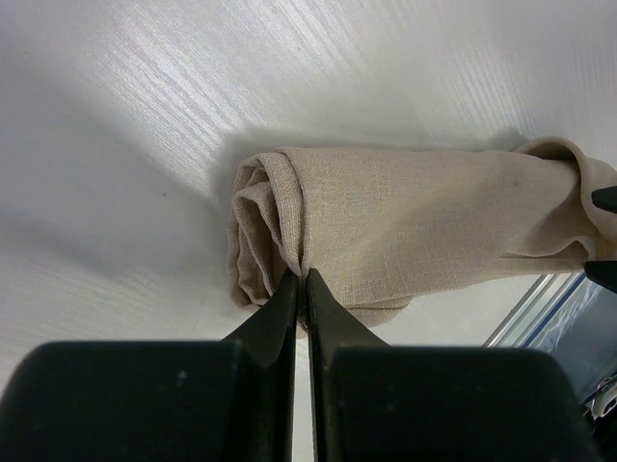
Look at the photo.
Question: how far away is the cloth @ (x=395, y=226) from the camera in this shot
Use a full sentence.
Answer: The photo places the cloth at a depth of 176 mm.

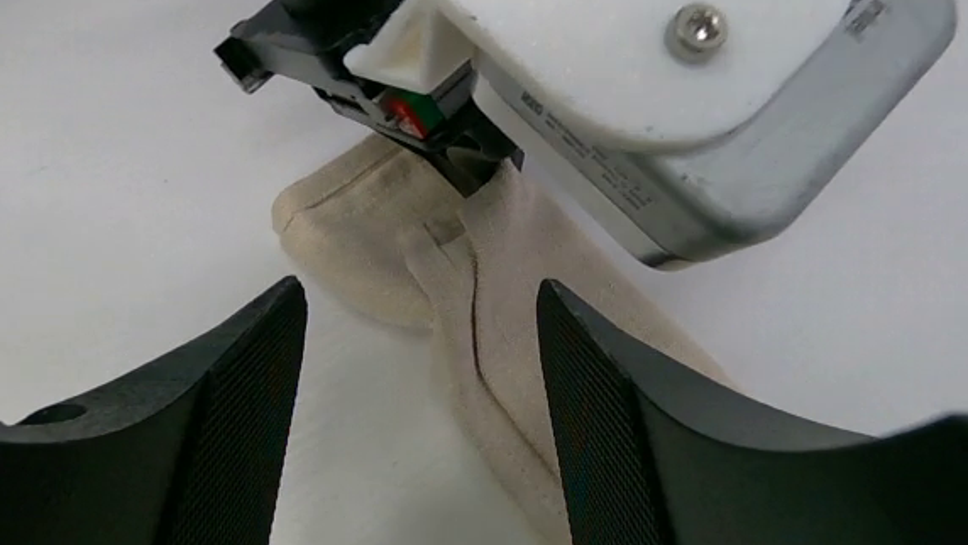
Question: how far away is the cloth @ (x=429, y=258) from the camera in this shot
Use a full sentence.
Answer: The photo places the cloth at a depth of 230 mm.

